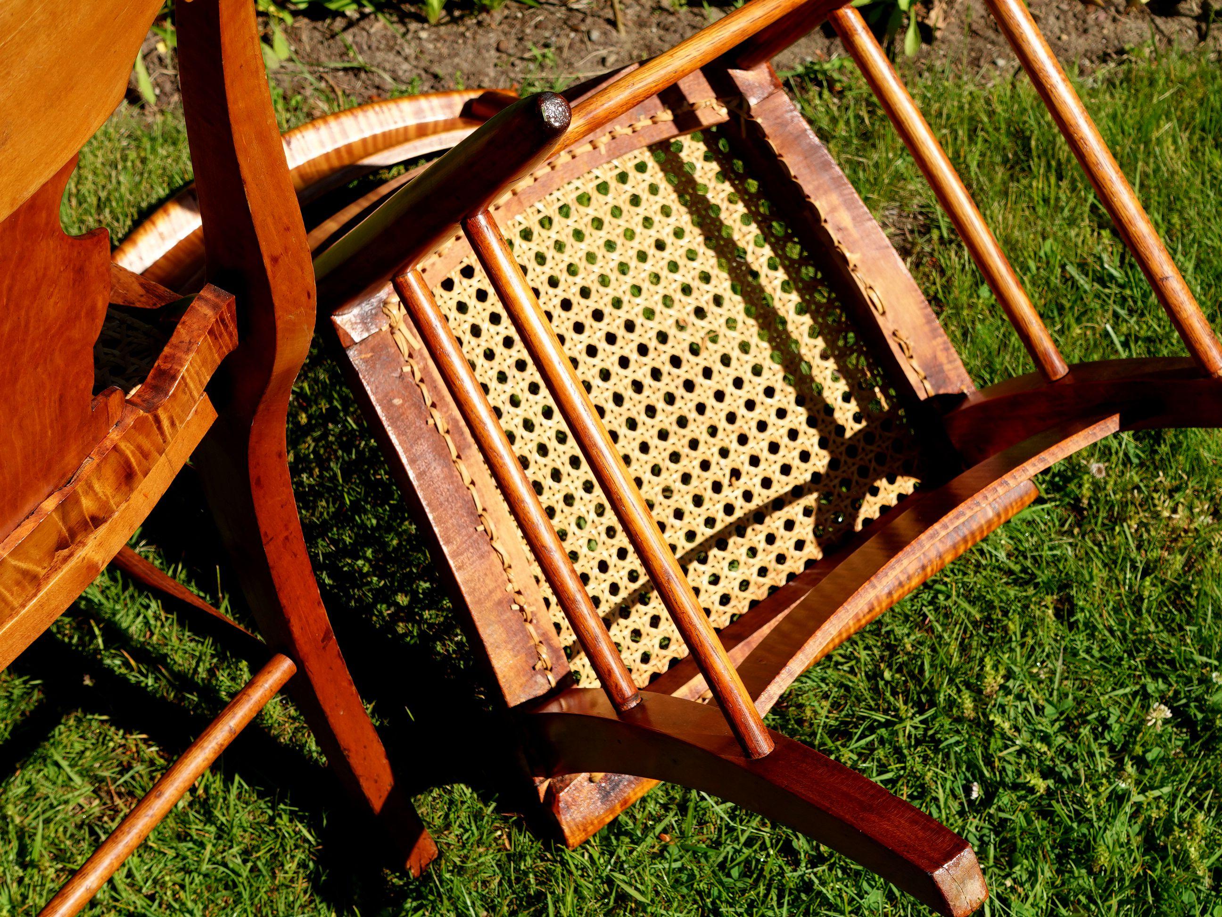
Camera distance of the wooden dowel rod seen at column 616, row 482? 0.916 metres.
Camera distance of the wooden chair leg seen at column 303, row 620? 1.004 metres.
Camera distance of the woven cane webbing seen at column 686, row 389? 1.214 metres.
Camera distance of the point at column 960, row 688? 1.348 metres.
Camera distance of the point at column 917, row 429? 1.204 metres.
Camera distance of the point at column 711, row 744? 0.895 metres.
